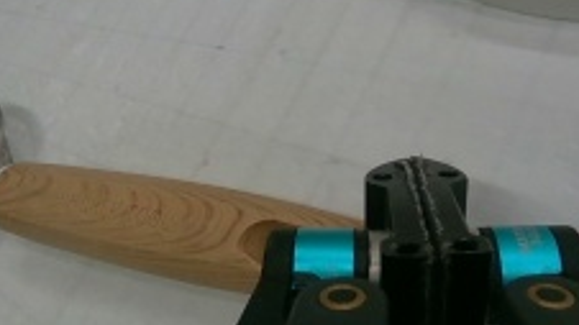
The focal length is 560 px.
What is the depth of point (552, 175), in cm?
10.9
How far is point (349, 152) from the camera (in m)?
0.133
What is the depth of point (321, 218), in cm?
10.8
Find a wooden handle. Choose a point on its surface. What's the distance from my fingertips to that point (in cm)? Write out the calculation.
Where the fingertips would meet: pixel (396, 218), depth ≈ 11.2 cm
Wooden handle: pixel (183, 231), depth ≈ 11.8 cm
Ahead = object depth - fingertip depth = 11.8 - 11.2 = 0.6 cm
Right of the fingertips ≈ -4.5 cm
Down from the fingertips ≈ 0.3 cm
Distance = √(ahead² + right² + down²) = √(0.6² + (-4.5)² + 0.3²) = 4.5 cm
